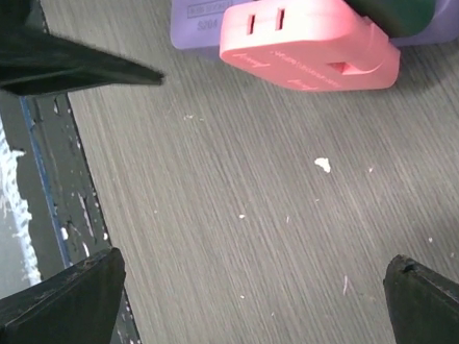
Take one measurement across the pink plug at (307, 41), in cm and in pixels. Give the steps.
Actual span ≈ 6.2 cm
Opposite edges: (220, 41), (388, 41)
Span in pixels = 388 - 220 = 168 px
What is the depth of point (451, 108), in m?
0.204
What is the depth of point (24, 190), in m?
0.420
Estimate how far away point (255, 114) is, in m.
0.268
